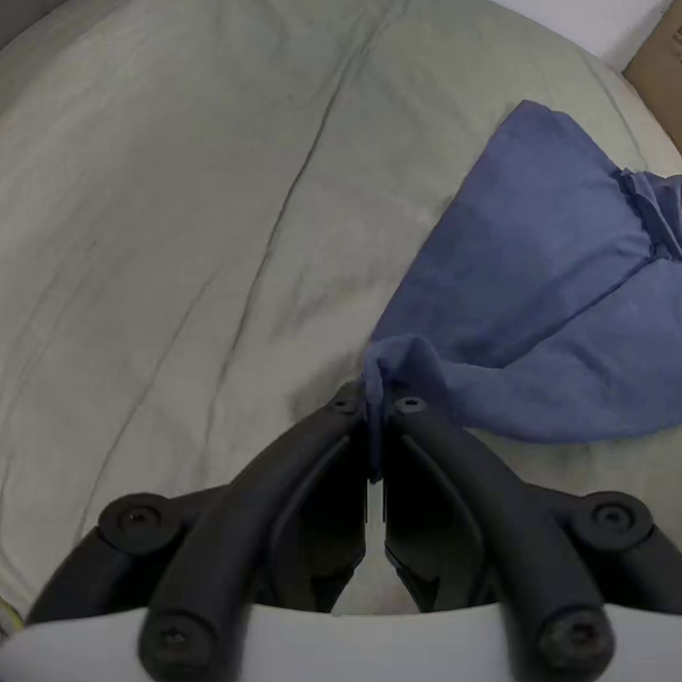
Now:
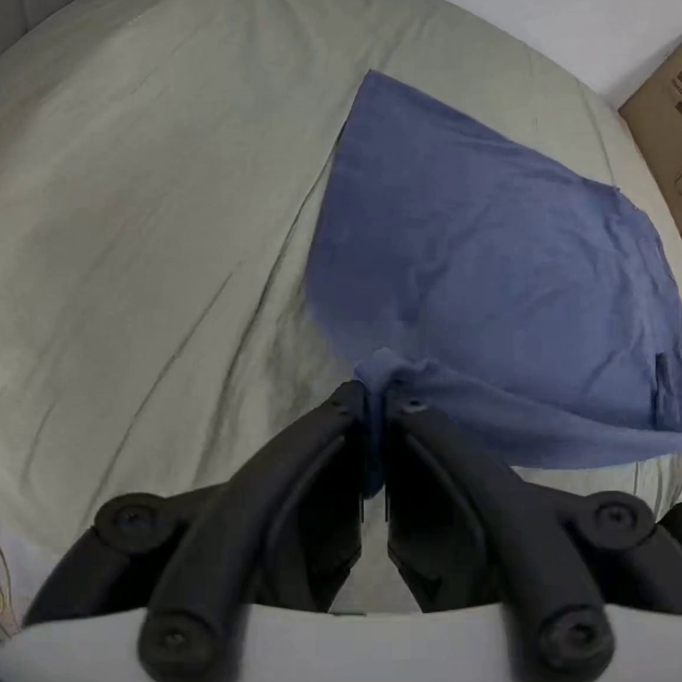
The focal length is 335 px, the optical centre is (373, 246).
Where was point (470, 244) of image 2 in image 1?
[486, 226]
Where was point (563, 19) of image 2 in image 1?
out of view
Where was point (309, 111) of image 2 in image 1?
[288, 93]
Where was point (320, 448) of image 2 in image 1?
on the gripper
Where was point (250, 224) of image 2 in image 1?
[224, 227]
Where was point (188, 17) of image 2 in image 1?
[154, 16]
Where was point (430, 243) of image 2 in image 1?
[440, 229]
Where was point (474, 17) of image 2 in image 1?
out of view
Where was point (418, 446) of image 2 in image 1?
on the gripper
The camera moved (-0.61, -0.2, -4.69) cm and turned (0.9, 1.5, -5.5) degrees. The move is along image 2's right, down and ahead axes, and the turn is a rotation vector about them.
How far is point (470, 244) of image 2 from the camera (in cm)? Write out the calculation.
In image 1: (486, 226)
Lens distortion: small
Corrected for the turn = (486, 226) rotated by (-0.9, -1.5, 5.5) degrees = (477, 242)
Parallax in x = 477 - 470 = 7 px, too small to triangulate
Depth by eye: about 31.9 cm
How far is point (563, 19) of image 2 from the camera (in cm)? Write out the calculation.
In image 1: out of view, so can't triangulate
Depth by eye: about 76.4 cm
